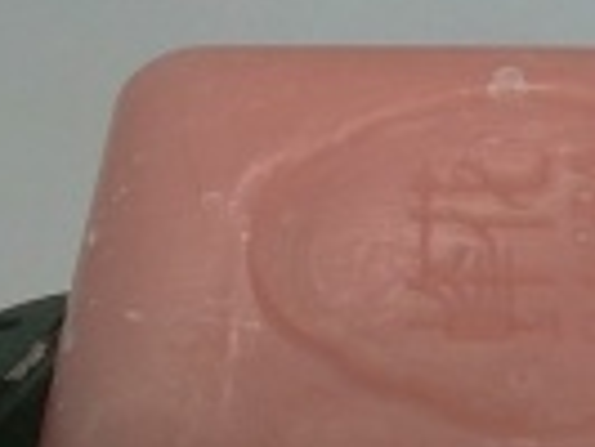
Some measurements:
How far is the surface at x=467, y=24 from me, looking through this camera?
about 17.7 cm
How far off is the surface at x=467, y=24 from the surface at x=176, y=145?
about 10.4 cm
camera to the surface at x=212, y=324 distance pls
about 7.6 cm
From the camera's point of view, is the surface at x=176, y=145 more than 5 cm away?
yes
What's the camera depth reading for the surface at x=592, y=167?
about 8.0 cm
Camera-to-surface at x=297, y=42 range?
about 18.0 cm
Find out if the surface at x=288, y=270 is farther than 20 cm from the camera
no
